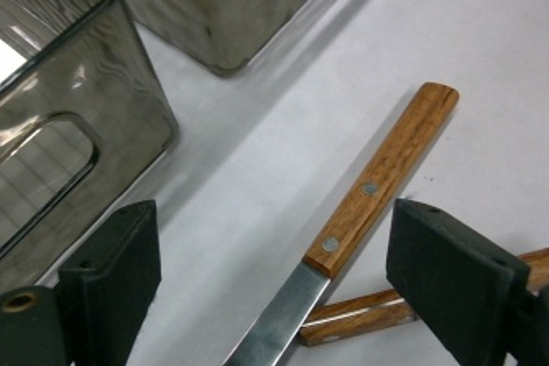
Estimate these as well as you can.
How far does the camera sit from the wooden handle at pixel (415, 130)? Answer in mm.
about 144 millimetres

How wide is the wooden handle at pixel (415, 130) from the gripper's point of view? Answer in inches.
about 0.5 inches

